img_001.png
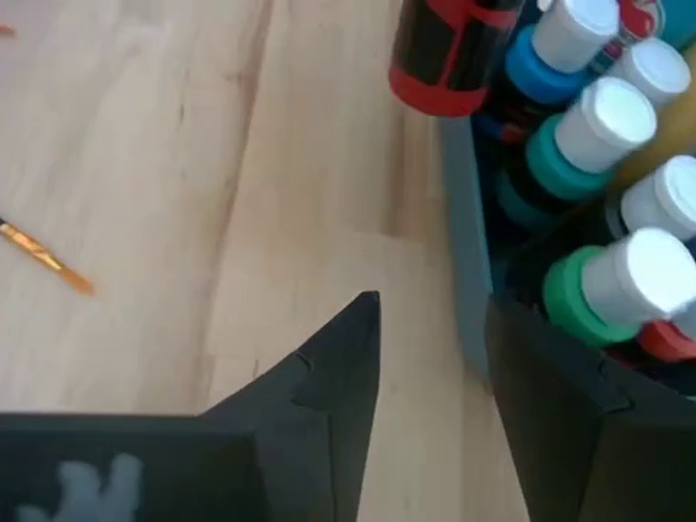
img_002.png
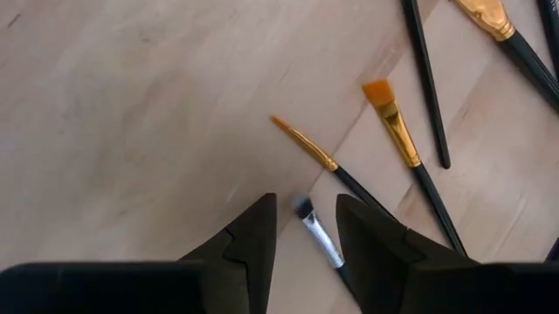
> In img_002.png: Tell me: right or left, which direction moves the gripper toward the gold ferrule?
right
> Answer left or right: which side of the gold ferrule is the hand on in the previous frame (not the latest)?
right
